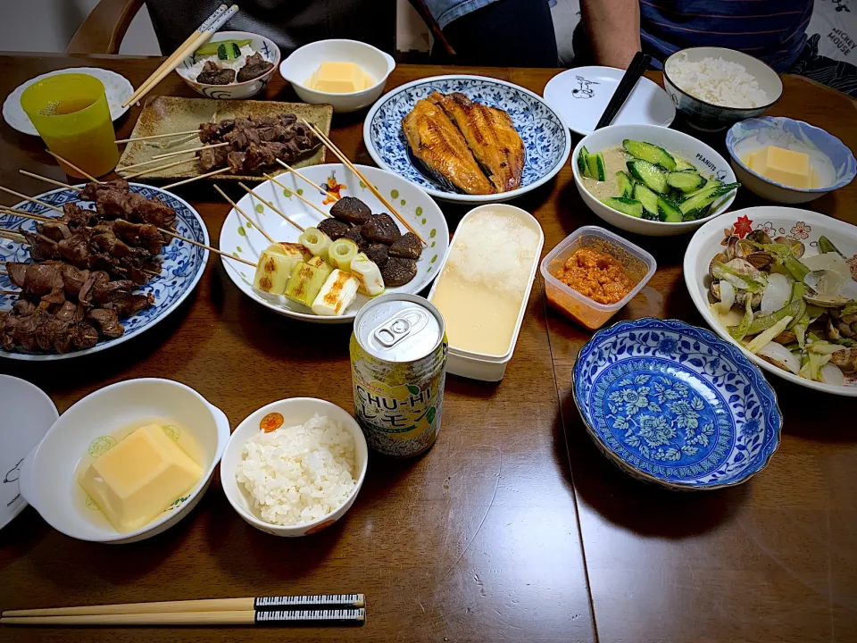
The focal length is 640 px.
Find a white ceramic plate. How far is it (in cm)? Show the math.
Position in the image: (309, 217)
Opposite edges: (220, 242), (443, 215)
Size in pixels = sqrt((443 - 220)^2 + (242 - 215)^2) = 225 px
Physical size: about 22.0 cm
Depth = focal length * physical size / size in pixels = 640 * 22.0 / 225 = 62.6 cm
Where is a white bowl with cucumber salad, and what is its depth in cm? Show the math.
Position in the image: (652, 179)
Opposite edges: (571, 162), (734, 195)
Size in pixels = sqrt((734 - 571)^2 + (195 - 162)^2) = 166 px
Physical size: about 16.9 cm
Depth = focal length * physical size / size in pixels = 640 * 16.9 / 166 = 65.2 cm
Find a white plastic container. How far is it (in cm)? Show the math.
Position in the image: (480, 359)
Opposite edges: (477, 379), (511, 205)
Size in pixels = sqrt((511 - 477)^2 + (379 - 205)^2) = 177 px
Physical size: about 14.0 cm
Depth = focal length * physical size / size in pixels = 640 * 14.0 / 177 = 50.6 cm
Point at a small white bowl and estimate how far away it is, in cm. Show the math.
Position in the image: (102, 422)
Opposite edges: (27, 499), (211, 405)
Size in pixels = sqrt((211 - 27)^2 + (499 - 405)^2) = 207 px
Physical size: about 14.5 cm
Depth = focal length * physical size / size in pixels = 640 * 14.5 / 207 = 44.8 cm
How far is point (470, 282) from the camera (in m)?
0.559
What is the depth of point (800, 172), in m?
0.666
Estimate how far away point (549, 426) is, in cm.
50.5
